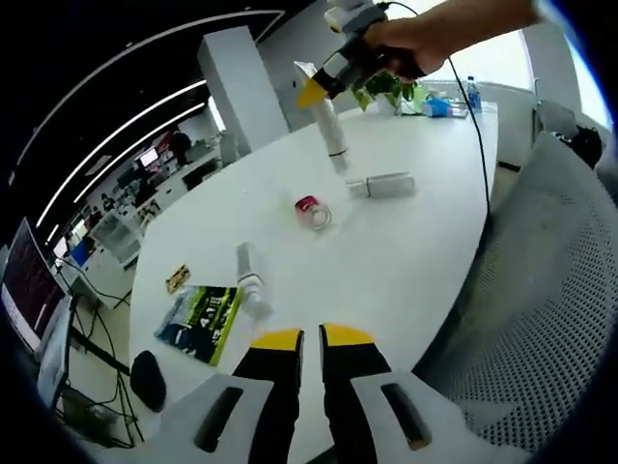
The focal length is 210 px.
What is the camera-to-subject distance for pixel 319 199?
1.297ft

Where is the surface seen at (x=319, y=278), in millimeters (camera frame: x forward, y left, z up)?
(244, -8, -57)

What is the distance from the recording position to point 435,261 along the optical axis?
0.205 m

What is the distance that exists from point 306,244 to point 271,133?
2973 millimetres

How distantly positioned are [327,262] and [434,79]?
2.340 metres

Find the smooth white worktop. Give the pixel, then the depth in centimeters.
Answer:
[406,261], 22.1 centimeters

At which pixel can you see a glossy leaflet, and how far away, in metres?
(201, 322), 0.233 metres

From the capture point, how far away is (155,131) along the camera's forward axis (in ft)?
11.886

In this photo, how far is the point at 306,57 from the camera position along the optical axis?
235.7cm

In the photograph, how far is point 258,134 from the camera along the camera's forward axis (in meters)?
2.666

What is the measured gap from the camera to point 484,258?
180 millimetres

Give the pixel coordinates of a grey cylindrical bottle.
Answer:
(382, 185)

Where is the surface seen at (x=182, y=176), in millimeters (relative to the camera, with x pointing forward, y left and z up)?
(1955, 1490, 639)

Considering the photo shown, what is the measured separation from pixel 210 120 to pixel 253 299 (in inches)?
230.33

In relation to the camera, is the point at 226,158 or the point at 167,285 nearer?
the point at 167,285

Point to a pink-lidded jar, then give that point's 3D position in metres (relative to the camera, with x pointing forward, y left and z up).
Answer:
(312, 210), at (0.311, 0.000, 0.033)

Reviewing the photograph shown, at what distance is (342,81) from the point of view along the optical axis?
0.645 ft

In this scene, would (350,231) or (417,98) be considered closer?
(350,231)

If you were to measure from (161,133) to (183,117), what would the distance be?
2.389 ft

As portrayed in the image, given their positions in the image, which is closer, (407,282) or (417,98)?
(407,282)

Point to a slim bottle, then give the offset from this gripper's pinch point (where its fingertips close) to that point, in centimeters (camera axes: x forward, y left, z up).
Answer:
(250, 281), offset (11.4, 7.3, -1.0)

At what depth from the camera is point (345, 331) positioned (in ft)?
0.308
